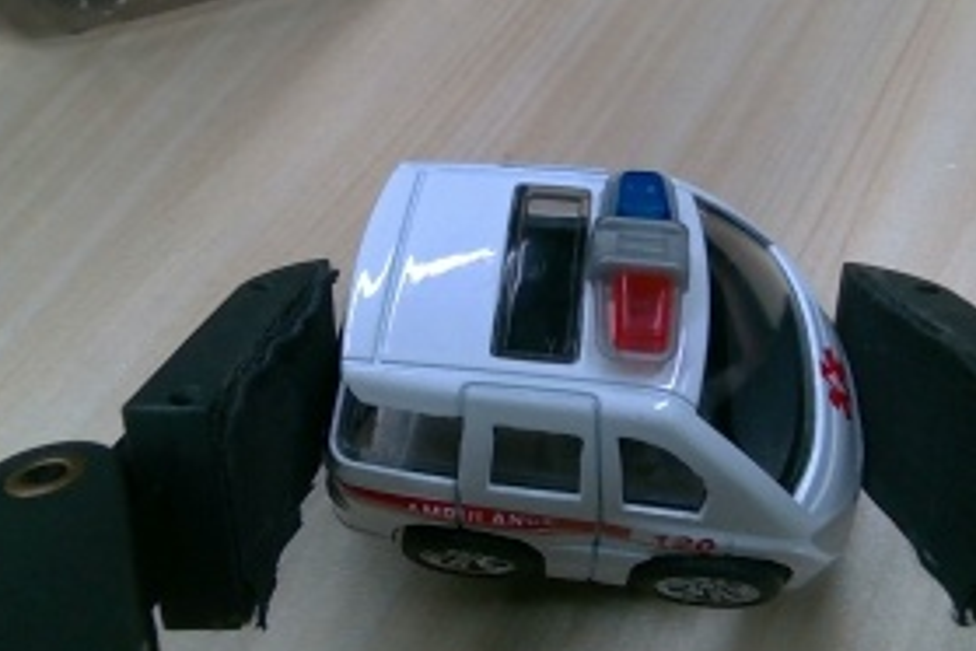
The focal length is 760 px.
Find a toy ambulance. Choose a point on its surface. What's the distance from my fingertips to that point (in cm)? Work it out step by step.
Where the fingertips would meet: pixel (586, 327), depth ≈ 11.4 cm
Toy ambulance: pixel (596, 428), depth ≈ 7.5 cm
Ahead = object depth - fingertip depth = 7.5 - 11.4 = -3.9 cm
Right of the fingertips ≈ -0.2 cm
Down from the fingertips ≈ 0.8 cm
Distance = √(ahead² + right² + down²) = √((-3.9)² + (-0.2)² + 0.8²) = 4.0 cm
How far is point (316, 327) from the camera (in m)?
0.087
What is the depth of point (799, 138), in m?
0.146
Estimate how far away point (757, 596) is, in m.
0.083
